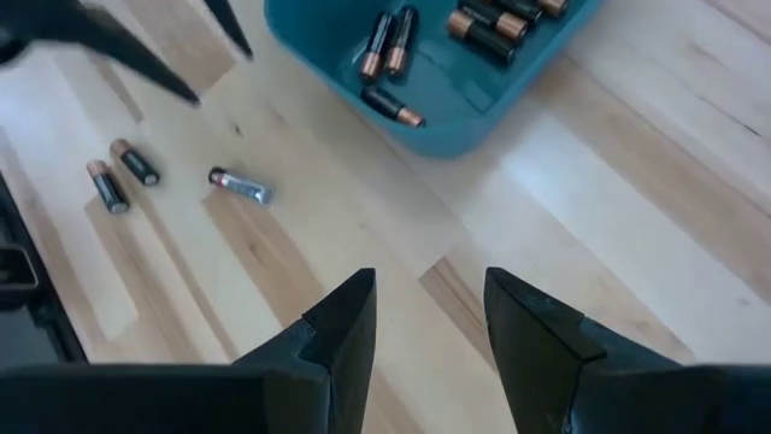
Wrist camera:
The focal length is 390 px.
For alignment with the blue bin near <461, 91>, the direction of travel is right.
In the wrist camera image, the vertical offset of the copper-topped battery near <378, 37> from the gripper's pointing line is 80 millimetres up.
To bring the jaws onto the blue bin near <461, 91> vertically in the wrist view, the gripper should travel 46 millimetres up.
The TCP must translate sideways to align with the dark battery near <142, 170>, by 203 millimetres to the left.
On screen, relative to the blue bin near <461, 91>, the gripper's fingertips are lower.
